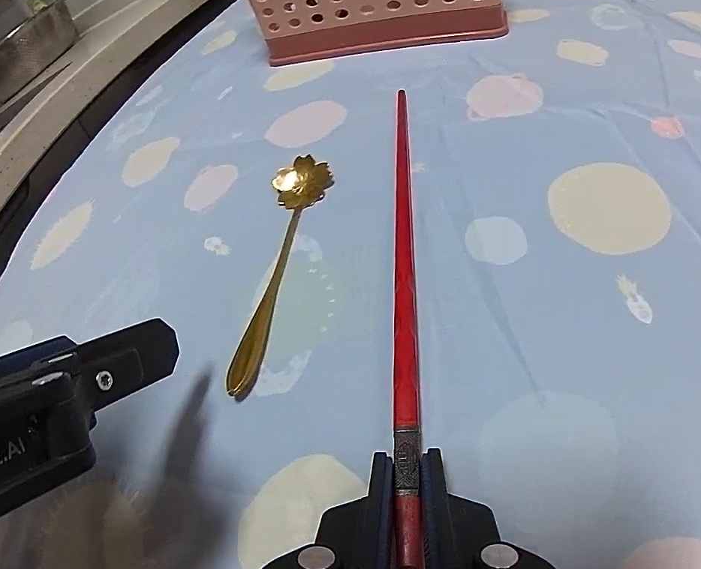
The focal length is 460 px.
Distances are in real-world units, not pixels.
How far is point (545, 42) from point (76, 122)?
0.46 metres

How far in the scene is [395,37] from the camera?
0.986 ft

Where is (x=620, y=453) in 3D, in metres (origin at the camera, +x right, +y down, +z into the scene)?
(0.074, 0.045, 0.107)

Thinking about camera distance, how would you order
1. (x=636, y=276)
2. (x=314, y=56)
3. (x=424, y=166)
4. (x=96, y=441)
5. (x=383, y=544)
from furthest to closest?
(x=314, y=56), (x=424, y=166), (x=96, y=441), (x=636, y=276), (x=383, y=544)

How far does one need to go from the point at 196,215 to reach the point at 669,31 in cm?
34.9

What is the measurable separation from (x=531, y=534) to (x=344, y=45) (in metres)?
0.33

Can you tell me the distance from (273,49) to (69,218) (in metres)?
0.20

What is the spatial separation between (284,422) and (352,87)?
21.2cm

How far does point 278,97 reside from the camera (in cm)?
29.6

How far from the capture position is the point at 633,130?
18.6 centimetres

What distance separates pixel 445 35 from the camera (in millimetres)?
292

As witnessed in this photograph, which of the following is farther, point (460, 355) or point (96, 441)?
point (96, 441)

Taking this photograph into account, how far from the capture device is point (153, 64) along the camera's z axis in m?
0.52

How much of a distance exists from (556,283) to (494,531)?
95 mm

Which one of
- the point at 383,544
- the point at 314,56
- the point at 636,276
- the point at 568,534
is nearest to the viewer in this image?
the point at 383,544

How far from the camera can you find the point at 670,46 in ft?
0.77

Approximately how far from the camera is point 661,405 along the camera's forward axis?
11.0 cm

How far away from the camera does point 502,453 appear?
0.387 ft

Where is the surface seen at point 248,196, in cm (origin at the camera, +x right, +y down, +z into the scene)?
(-5.2, -4.6, 23.1)

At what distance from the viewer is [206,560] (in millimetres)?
123

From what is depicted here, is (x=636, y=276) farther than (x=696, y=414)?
Yes

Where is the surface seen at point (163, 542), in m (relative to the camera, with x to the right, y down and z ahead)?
(-0.066, 0.083, 0.130)
